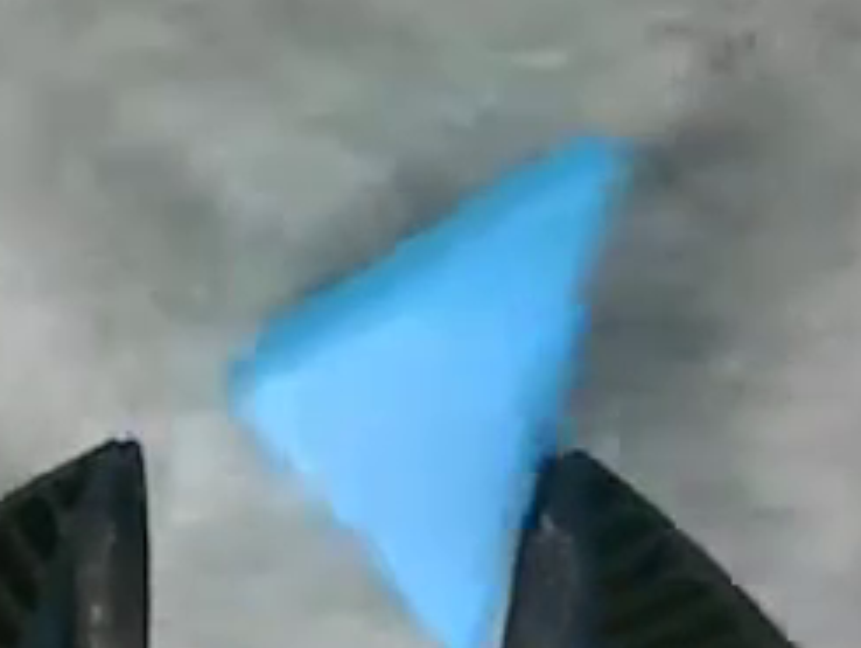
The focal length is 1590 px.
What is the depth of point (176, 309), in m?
0.13
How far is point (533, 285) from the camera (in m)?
0.11
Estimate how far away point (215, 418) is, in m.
0.13
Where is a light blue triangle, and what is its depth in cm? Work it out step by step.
Location: (456, 348)
Edges: (232, 369), (562, 413)
Apparent span = sqrt((562 - 232)^2 + (413 - 369)^2) = 333 px
Physical span: about 2.5 cm
Depth = focal length * physical span / apparent span = 1590 * 2.5 / 333 = 11.9 cm
